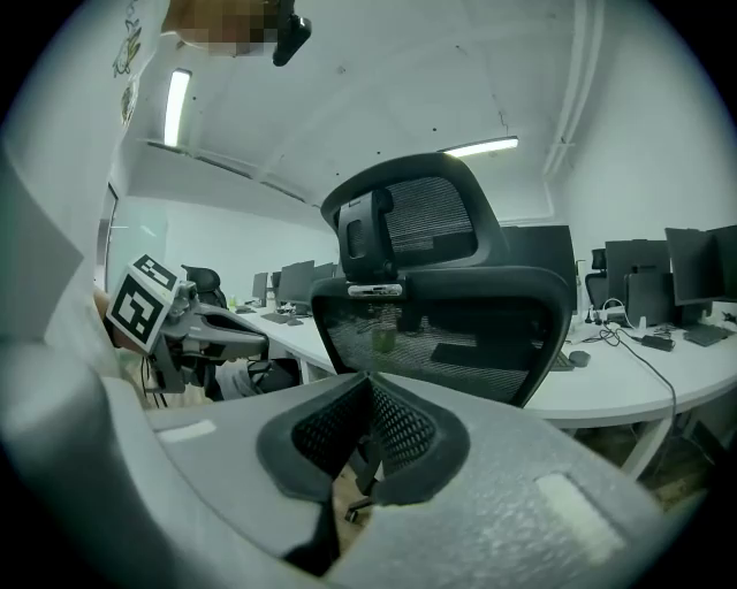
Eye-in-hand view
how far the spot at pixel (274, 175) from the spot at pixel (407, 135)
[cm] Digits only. 251.4
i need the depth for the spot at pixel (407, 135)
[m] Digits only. 2.058
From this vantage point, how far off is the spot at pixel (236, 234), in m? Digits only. 2.494
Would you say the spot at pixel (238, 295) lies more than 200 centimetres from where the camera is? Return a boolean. True
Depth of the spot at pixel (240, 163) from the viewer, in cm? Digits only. 222.0
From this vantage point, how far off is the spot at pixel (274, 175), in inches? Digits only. 110.2
